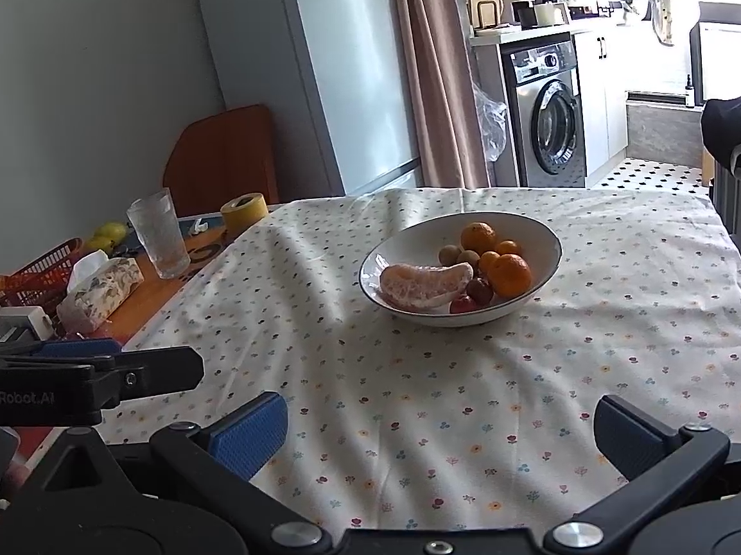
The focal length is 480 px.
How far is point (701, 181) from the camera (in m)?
2.299
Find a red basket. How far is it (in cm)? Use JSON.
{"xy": [38, 273], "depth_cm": 62.1}
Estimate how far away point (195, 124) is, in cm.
135.3
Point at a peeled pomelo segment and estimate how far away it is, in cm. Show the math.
Location: (424, 286)
Opposite edges: (380, 287), (466, 287)
Size in pixels = 466 - 380 = 86 px
Physical size: about 8.6 cm
Distance = focal length * physical size / size in pixels = 480 * 8.6 / 86 = 48.0 cm
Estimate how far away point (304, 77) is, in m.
1.141
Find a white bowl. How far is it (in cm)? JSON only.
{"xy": [543, 238], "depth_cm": 49.2}
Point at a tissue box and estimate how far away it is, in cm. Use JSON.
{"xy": [99, 286], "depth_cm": 58.8}
